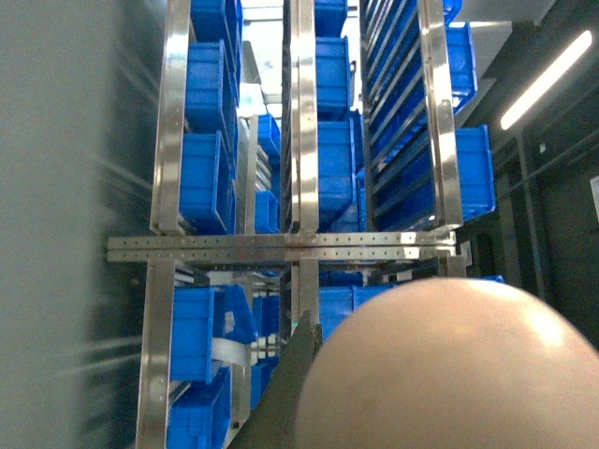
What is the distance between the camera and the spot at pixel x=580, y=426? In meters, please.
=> 0.059 m
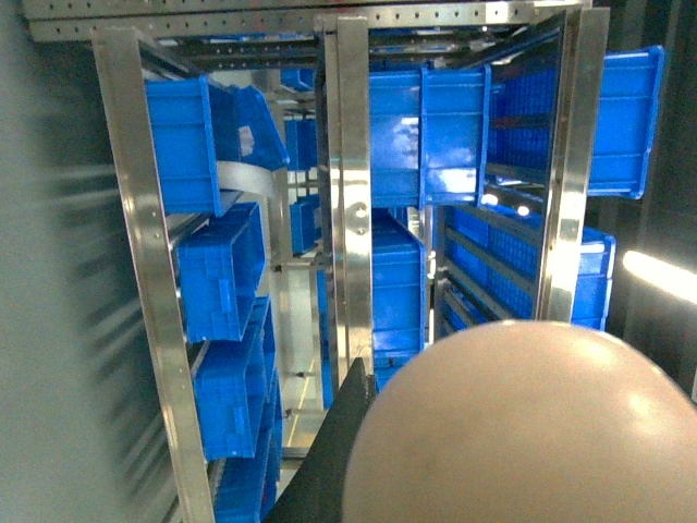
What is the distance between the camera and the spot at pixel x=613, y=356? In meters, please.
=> 0.074 m
